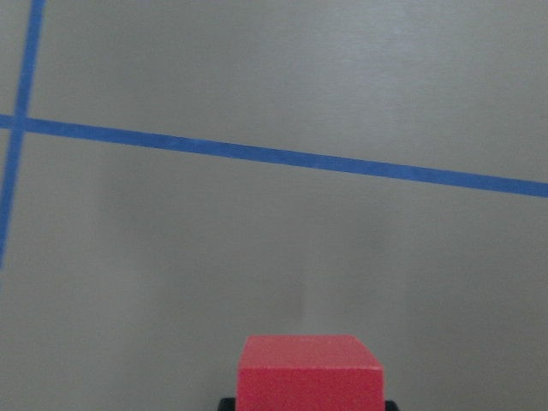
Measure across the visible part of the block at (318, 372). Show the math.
Actual span ~ 5.1 cm
Edges: (238, 372), (383, 372)
Span in pixels = 383 - 238 = 145 px
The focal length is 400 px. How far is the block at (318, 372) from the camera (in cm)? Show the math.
Distance = focal length * actual span / span in pixels = 400 * 5.1 / 145 = 14.1 cm
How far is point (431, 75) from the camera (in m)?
0.273
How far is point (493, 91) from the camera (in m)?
0.271
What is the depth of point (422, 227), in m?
0.263
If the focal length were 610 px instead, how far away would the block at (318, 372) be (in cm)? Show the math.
Distance = focal length * actual span / span in pixels = 610 * 5.1 / 145 = 21.5 cm
